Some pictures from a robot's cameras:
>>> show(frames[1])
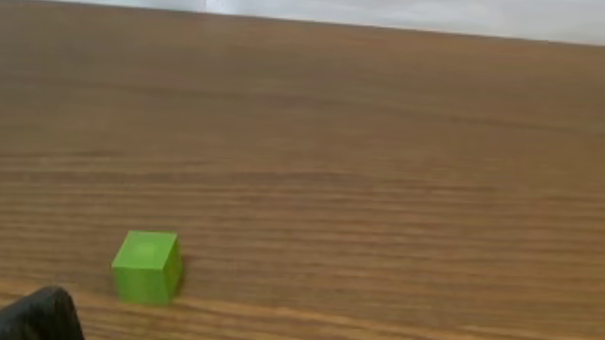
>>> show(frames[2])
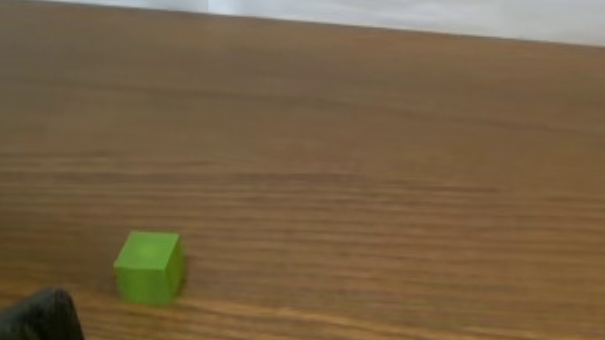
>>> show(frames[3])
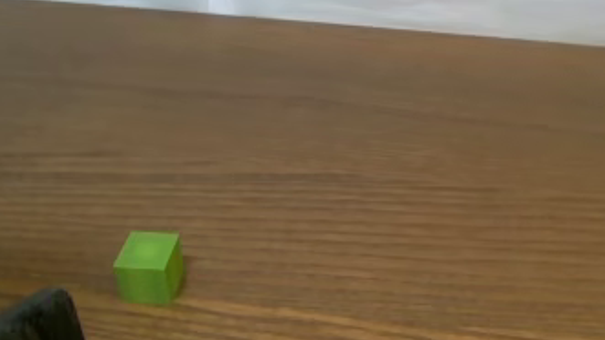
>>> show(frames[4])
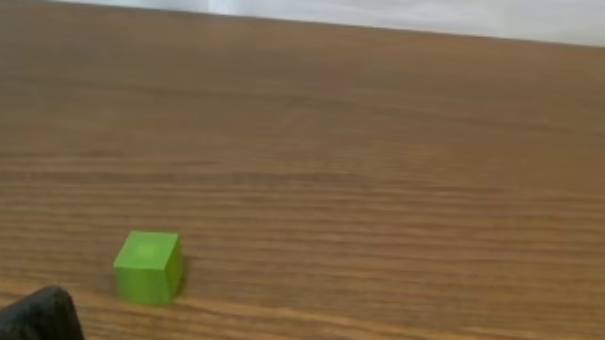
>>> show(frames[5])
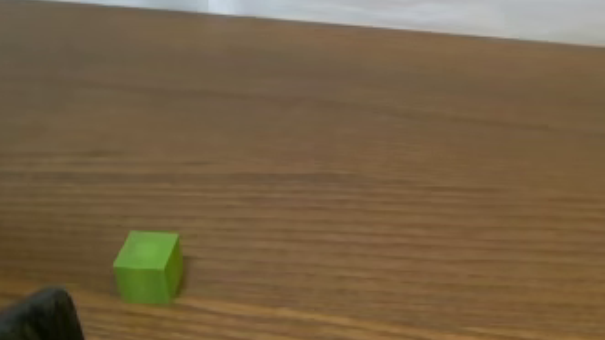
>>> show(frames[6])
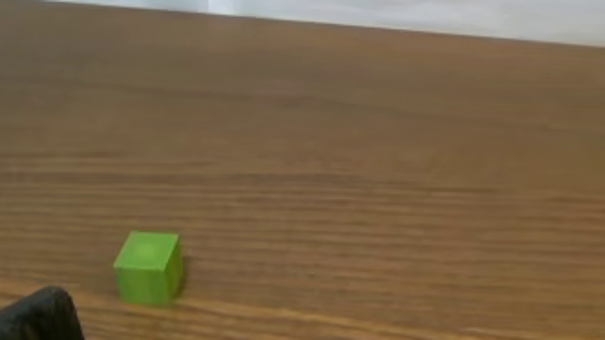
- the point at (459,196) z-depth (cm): 40.1
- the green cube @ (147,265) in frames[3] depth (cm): 31.8
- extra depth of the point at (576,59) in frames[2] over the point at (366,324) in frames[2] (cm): 25.3
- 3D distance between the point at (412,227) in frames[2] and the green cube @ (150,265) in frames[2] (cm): 15.7
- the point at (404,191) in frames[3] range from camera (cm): 40.5
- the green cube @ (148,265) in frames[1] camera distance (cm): 31.8
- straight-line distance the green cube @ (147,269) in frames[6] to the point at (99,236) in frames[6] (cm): 7.1
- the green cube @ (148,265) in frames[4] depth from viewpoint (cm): 31.8
